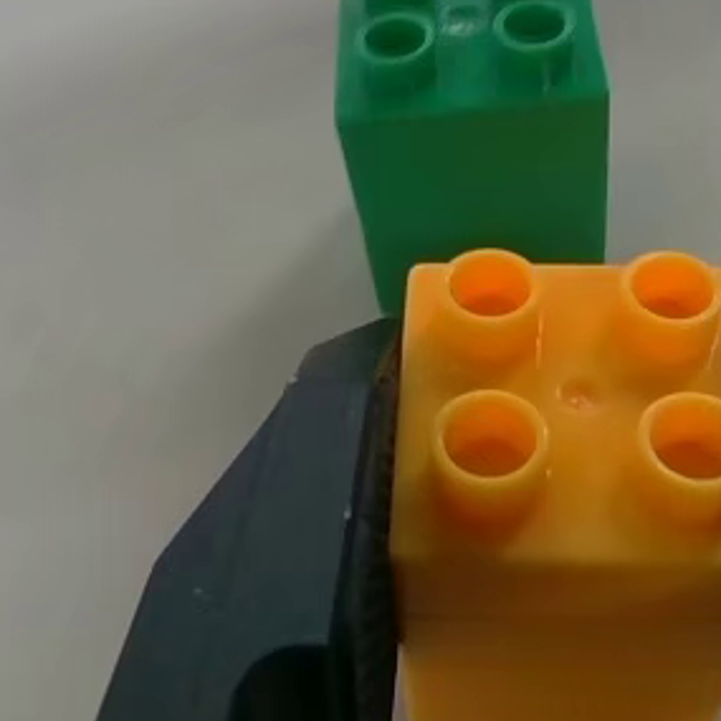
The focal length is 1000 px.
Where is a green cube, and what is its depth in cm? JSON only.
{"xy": [471, 110], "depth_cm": 10.5}
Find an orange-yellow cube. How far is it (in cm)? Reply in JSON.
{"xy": [593, 535], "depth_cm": 7.4}
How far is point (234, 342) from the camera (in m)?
0.147
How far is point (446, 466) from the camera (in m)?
0.073
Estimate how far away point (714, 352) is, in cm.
8.8
